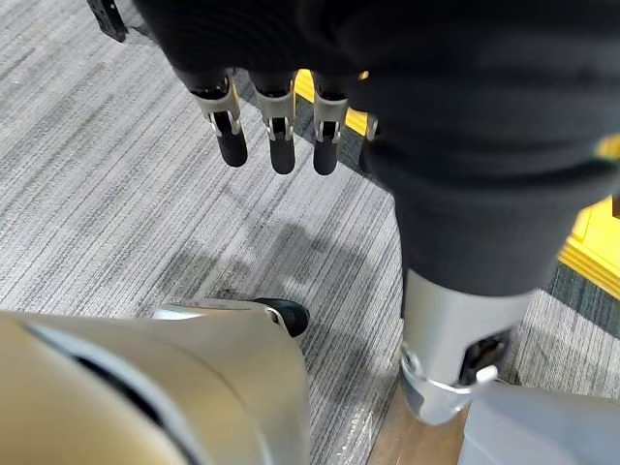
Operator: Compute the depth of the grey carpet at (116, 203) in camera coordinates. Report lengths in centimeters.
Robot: In camera coordinates, the grey carpet at (116, 203) has a depth of 51.4 cm.
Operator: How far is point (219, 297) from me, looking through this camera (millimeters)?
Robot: The estimated depth of point (219, 297) from the camera is 493 mm.
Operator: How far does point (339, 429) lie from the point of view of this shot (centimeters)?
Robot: In this image, the depth of point (339, 429) is roughly 47.7 cm.
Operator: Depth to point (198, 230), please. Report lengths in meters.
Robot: Relative to the camera, point (198, 230) sits at a depth of 0.518 m.
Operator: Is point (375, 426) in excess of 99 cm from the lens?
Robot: No
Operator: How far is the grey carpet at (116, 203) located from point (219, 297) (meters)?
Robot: The 3D distance between the grey carpet at (116, 203) and point (219, 297) comes to 0.247 m.
